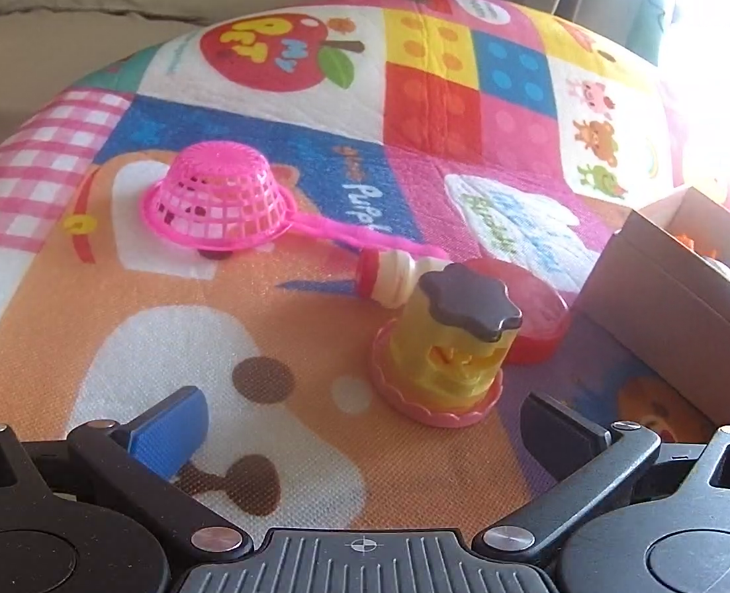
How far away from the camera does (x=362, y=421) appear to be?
0.173m

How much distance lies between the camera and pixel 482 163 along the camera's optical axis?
423 mm

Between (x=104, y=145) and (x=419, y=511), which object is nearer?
(x=419, y=511)

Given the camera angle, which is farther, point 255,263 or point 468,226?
point 468,226

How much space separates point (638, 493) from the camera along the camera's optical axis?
0.278 feet

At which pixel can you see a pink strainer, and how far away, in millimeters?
(222, 203), 229 millimeters

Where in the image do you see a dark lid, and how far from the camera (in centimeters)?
(472, 298), 17.1 centimeters

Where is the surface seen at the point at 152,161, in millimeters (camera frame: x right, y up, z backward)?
(-128, 80, -270)

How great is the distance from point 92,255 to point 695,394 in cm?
31.0

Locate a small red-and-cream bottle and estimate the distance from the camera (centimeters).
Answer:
[390, 274], 20.9 centimeters

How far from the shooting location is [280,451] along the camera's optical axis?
0.501ft

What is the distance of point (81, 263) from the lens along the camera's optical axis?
0.623 feet

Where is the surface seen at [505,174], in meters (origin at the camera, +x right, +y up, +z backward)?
(0.125, 0.107, -0.417)

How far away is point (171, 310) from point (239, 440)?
0.216ft

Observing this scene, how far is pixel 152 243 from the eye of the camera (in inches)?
8.47

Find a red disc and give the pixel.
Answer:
[535,312]

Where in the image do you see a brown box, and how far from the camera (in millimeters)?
(723, 316), 201 millimeters

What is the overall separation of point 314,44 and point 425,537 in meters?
0.420

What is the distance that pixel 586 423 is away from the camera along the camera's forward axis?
10.5 cm

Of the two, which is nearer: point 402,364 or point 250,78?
point 402,364

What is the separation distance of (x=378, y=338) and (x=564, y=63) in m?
0.486

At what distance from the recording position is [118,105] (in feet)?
0.993
